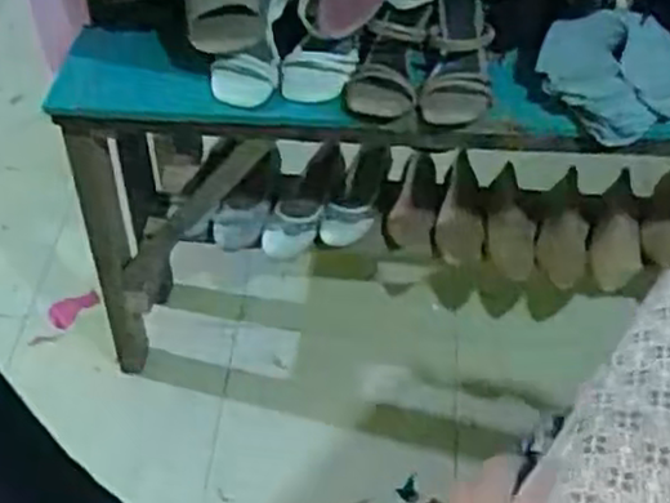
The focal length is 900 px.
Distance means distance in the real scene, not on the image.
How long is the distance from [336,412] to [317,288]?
27.7 cm

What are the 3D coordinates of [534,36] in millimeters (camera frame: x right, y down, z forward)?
(275, -296, 1250)

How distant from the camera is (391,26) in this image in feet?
3.706

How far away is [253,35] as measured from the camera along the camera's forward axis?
109.7cm

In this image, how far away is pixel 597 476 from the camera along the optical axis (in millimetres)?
629

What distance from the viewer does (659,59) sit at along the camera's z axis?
1.116 meters

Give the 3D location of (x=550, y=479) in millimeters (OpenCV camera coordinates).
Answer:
(150, 159, 631)

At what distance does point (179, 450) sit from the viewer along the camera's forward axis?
1545mm

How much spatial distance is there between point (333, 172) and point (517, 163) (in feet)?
1.017

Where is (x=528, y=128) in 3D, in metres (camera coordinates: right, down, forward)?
(0.238, -0.151, 1.109)

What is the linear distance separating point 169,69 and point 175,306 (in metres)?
0.615

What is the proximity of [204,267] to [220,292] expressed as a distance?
83 mm

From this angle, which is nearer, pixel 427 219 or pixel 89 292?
pixel 427 219

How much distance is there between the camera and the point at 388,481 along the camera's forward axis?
1473 mm

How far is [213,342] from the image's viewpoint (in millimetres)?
1656

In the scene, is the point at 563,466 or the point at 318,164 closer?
the point at 563,466

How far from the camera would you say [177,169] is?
5.308 ft

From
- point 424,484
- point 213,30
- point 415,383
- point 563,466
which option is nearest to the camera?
point 563,466

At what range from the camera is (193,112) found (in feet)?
3.725

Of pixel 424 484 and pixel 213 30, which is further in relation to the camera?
pixel 424 484

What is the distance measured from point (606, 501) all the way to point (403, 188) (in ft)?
3.331

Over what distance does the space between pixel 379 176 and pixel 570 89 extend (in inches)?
22.47

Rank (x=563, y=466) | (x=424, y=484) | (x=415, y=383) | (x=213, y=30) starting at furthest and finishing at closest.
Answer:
(x=415, y=383) > (x=424, y=484) > (x=213, y=30) > (x=563, y=466)
